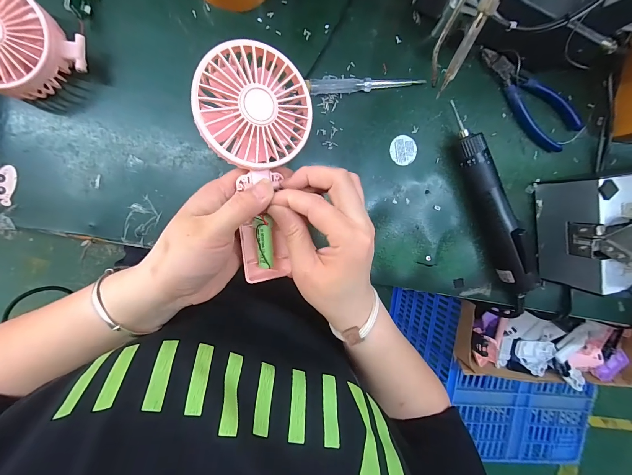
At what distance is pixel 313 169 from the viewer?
22.5 centimetres

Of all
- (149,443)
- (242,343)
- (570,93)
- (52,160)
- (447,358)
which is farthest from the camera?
(447,358)

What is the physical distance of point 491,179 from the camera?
0.319 meters

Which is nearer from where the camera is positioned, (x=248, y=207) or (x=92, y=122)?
(x=248, y=207)

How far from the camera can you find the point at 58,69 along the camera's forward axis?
0.271 m

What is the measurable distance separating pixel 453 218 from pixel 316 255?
0.711ft

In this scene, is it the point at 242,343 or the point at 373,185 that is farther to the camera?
the point at 373,185

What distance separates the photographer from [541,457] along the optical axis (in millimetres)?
812

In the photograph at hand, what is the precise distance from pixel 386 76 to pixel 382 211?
15.3 cm

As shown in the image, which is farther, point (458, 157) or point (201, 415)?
point (458, 157)

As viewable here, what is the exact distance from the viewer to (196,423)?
0.585 feet

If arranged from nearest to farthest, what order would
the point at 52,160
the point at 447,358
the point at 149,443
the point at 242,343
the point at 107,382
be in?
the point at 149,443
the point at 107,382
the point at 242,343
the point at 52,160
the point at 447,358

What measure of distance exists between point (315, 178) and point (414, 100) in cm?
19.1

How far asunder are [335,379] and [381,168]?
0.230 m

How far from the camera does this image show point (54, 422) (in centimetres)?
16.3

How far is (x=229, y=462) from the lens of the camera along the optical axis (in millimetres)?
168

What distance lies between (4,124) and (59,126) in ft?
0.172

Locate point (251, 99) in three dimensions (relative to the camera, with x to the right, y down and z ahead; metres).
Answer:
(-0.046, -0.100, 0.206)

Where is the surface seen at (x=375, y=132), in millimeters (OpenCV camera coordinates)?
(69, -121, 328)

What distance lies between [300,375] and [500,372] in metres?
0.735

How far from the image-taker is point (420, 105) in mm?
334

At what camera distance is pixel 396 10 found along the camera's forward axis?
1.045 feet

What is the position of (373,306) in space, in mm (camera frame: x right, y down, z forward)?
(52, 62, 258)
